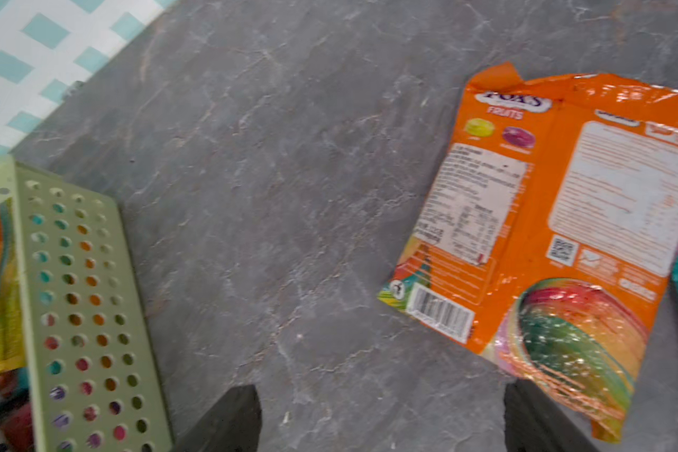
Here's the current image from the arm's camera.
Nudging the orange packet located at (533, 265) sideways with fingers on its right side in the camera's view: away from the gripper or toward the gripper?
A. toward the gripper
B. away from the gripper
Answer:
A. toward the gripper
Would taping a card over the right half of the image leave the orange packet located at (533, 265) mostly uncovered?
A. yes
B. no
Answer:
B. no
